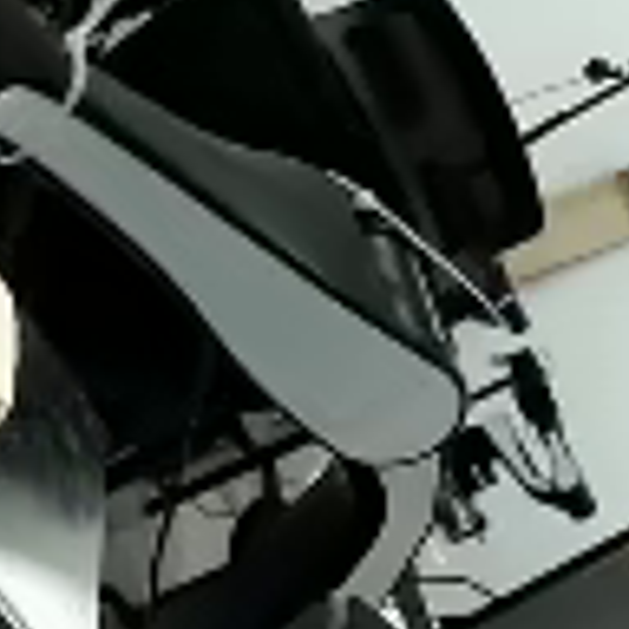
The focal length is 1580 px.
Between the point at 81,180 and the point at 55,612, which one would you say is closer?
the point at 81,180

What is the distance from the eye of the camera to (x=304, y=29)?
1.66 metres

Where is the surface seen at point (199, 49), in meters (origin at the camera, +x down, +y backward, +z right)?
(-0.285, -1.716, -0.123)

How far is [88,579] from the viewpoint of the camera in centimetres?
111.2

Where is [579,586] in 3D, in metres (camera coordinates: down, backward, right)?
(0.292, -1.676, 0.285)

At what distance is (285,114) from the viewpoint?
66.37 inches

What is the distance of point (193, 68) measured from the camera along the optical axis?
172.5 centimetres

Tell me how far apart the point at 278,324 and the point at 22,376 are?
2.079ft

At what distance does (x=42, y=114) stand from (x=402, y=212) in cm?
117.2

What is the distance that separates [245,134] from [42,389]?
596mm

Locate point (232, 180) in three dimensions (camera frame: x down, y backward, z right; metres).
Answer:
(-0.047, -0.559, -0.029)

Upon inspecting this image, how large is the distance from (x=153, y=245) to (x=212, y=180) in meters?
0.03

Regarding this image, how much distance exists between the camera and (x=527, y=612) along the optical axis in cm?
166.6

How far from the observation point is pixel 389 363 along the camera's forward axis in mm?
570

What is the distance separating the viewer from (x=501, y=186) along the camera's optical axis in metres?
1.72

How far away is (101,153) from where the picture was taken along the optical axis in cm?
53.1

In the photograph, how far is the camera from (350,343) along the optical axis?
565mm

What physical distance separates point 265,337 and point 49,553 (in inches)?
21.74

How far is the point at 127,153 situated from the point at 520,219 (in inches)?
48.51
